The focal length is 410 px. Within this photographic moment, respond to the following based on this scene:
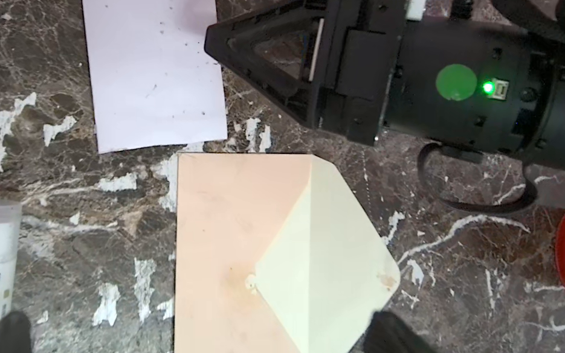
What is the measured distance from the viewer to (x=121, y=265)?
24.6 centimetres

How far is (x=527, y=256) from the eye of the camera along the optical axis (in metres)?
0.535

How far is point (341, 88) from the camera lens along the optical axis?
0.591ft

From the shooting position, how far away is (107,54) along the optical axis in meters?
0.223

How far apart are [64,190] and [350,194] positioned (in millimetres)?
228

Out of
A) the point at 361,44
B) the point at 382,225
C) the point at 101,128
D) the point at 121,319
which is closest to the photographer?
the point at 361,44

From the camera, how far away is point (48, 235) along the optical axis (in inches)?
8.55

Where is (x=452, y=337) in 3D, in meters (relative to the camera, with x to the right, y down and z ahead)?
(0.151, 0.136, 0.455)

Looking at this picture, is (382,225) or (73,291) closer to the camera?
(73,291)

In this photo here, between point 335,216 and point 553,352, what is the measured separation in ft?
1.207

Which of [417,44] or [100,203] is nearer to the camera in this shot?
[417,44]

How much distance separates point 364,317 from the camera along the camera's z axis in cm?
37.9

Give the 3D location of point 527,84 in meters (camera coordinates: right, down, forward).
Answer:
(0.097, -0.037, 0.187)

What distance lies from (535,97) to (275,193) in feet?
0.562

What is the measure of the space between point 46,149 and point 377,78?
0.178 m

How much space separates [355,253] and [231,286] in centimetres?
11.8

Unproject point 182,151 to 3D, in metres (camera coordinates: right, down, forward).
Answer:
(-0.068, -0.016, 0.266)

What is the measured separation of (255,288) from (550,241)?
41.4 cm

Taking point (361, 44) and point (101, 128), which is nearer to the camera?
point (361, 44)

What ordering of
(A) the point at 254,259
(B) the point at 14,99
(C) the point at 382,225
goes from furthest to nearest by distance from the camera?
(C) the point at 382,225, (A) the point at 254,259, (B) the point at 14,99

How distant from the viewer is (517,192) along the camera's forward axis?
521 mm

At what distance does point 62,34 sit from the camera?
21.0 centimetres

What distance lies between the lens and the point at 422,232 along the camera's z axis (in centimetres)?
42.1
